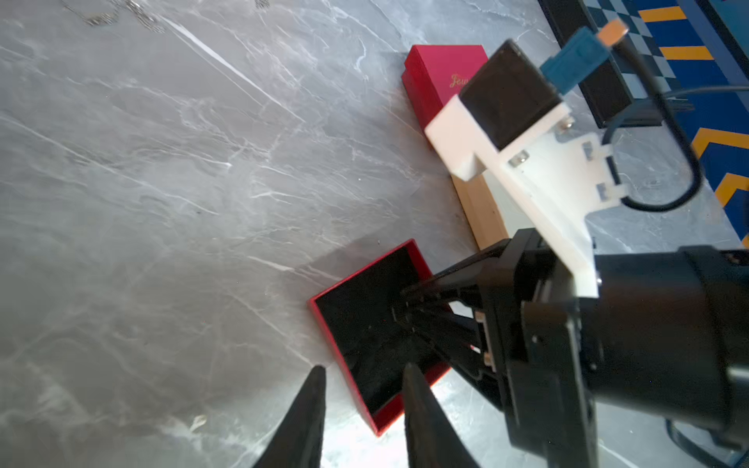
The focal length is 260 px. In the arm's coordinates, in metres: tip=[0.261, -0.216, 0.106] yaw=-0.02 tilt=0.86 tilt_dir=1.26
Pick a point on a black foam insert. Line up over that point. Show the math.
Black foam insert: pixel (378, 346)
Going straight down, the gripper lands at: (323, 355)
Offset right in the image ≈ 0.033 m
Offset up in the image ≈ 0.006 m
Image right, in the arm's axes = (cos(yaw), sin(yaw)) = (cos(-0.02), sin(-0.02)) = (1.000, -0.020)
Image up, in the arm's axes = (-sin(yaw), cos(yaw)) = (0.020, 1.000)
Move = offset right × image right + offset up × image up = 0.033 × (1.000, -0.020) + 0.006 × (0.020, 1.000) = (0.033, 0.005) m
Goal = tip + move = (0.261, -0.216) + (0.033, 0.005) = (0.294, -0.211) m
Distance to move = √(0.033² + 0.005²) = 0.033 m
Lined up before moving (within 0.02 m)? 0.033 ≥ 0.02, so no
